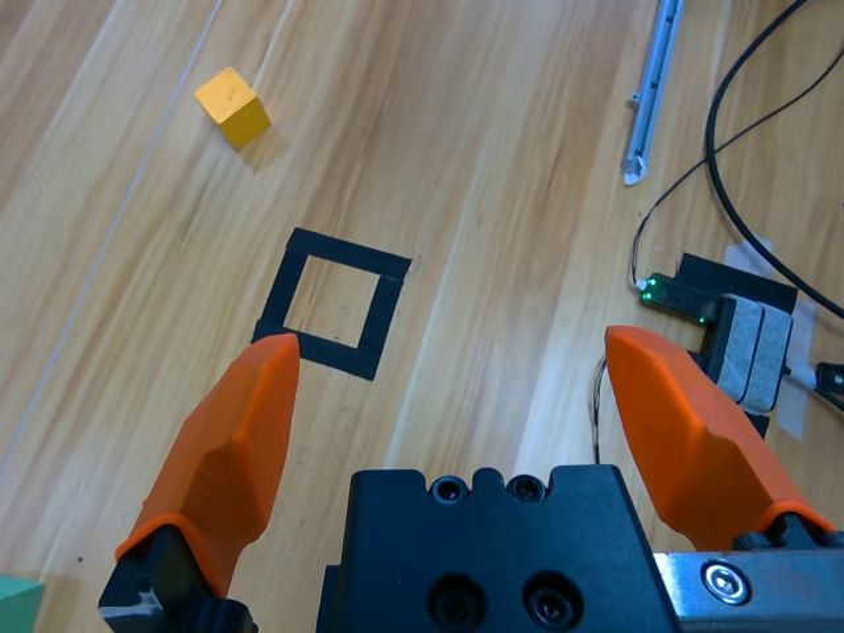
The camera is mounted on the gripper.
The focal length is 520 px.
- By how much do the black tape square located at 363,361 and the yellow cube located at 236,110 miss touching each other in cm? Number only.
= 9
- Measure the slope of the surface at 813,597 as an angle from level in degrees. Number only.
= 38
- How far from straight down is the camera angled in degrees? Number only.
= 14
